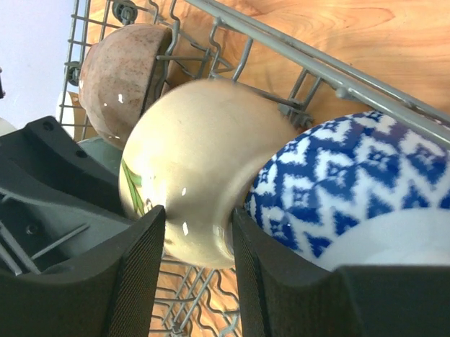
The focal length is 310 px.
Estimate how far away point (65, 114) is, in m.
0.498
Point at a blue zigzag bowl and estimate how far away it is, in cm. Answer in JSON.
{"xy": [376, 173], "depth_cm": 10.5}
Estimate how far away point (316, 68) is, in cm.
11.6
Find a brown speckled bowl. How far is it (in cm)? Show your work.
Position in the image: (124, 72)
Opposite edges: (102, 137), (135, 23)
Apparent size = sqrt((135 - 102)**2 + (137 - 23)**2) = 119 px
True size ~ 10.6 cm
Distance = focal length * true size / apparent size = 310 * 10.6 / 119 = 27.6 cm
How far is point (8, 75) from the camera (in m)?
0.588
